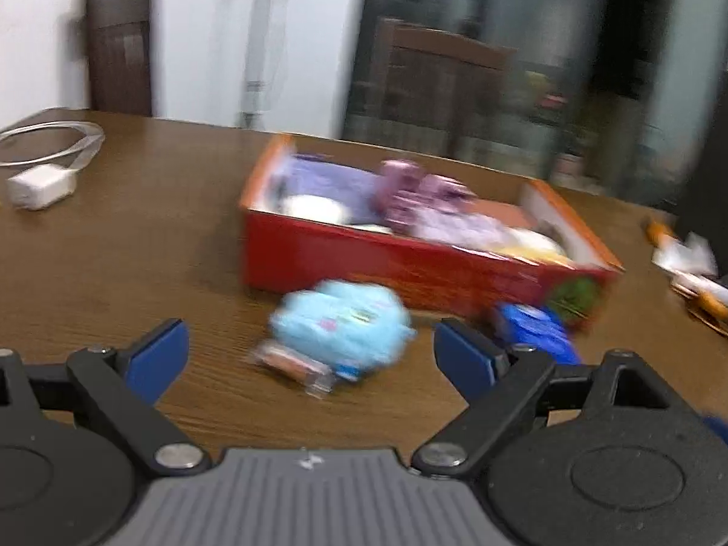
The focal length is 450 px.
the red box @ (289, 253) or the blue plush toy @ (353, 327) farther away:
the red box
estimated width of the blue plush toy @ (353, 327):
8.6cm
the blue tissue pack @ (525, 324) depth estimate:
32.3cm
